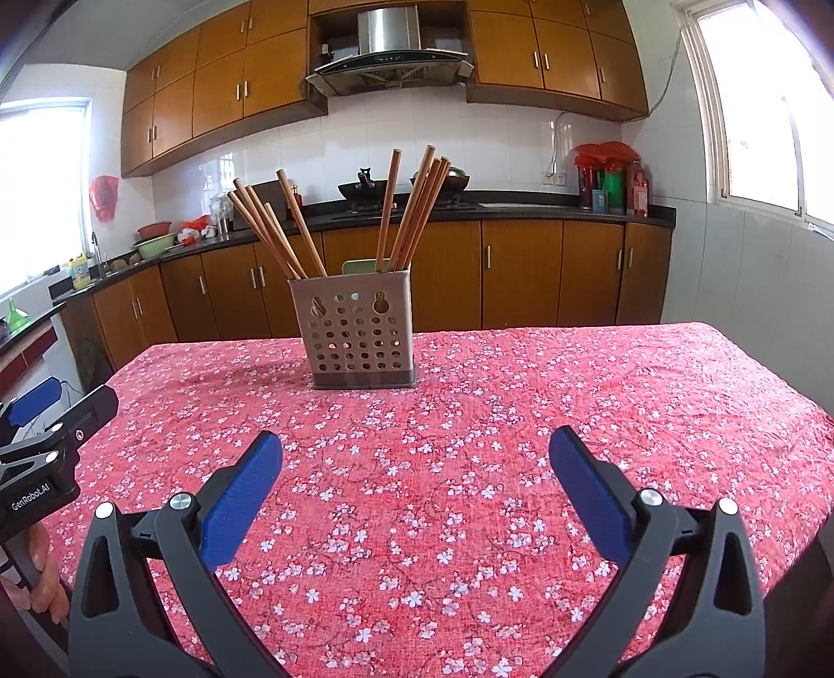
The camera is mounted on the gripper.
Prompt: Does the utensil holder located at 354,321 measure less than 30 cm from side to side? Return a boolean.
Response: True

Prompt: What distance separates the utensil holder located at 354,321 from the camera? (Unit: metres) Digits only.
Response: 0.343

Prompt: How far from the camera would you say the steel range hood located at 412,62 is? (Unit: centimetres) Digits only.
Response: 117.1

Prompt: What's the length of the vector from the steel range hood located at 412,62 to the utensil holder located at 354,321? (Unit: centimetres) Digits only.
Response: 160.1

